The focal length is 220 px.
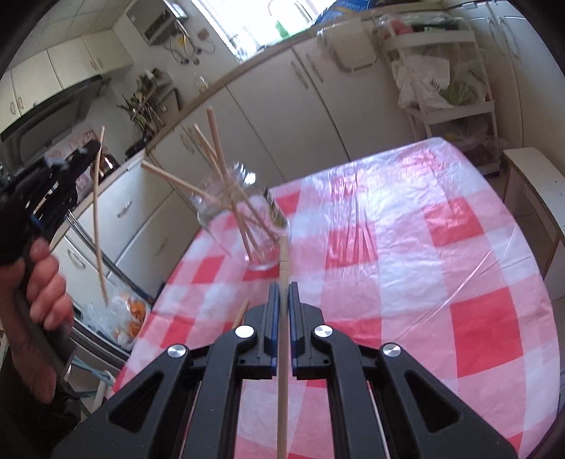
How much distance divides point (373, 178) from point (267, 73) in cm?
82.8

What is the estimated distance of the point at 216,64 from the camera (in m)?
1.146

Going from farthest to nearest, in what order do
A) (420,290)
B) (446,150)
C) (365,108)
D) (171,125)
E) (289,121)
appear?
1. (171,125)
2. (289,121)
3. (365,108)
4. (446,150)
5. (420,290)

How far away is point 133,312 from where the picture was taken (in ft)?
2.104

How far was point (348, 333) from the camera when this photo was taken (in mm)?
152

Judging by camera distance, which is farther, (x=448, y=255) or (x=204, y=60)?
(x=204, y=60)

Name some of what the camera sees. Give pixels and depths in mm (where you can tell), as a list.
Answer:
- clear glass jar (247,219)
- red-and-white checked plastic cloth (441,282): 135 mm

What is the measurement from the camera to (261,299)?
227mm

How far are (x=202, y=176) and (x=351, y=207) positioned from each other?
1215 millimetres

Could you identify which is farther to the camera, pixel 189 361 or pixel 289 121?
pixel 289 121

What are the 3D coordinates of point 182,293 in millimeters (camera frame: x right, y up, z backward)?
(-162, -91, -311)

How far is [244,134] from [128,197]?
30.97 inches

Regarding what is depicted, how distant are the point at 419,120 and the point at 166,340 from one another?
3.448 ft

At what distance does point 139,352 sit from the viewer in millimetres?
245

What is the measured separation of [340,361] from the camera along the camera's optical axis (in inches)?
2.39

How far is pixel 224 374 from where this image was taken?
0.177 feet

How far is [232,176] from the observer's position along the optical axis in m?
0.203

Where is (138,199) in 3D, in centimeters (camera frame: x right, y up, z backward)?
(-89.7, 22.8, -111.5)
